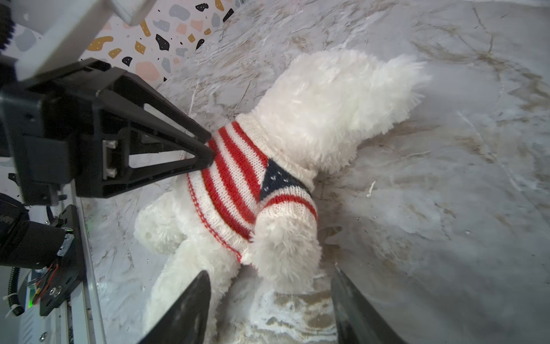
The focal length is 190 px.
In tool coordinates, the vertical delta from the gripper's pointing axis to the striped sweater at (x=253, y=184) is 1.2 cm up.
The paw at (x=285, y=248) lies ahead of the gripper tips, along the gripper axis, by 2.9 cm.
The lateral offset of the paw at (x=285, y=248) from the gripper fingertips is 1.1 cm to the right.
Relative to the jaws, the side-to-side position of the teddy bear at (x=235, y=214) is 2.5 cm to the left.
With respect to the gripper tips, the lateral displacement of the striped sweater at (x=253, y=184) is 1.2 cm to the left.
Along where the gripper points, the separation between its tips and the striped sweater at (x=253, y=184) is 6.6 cm.
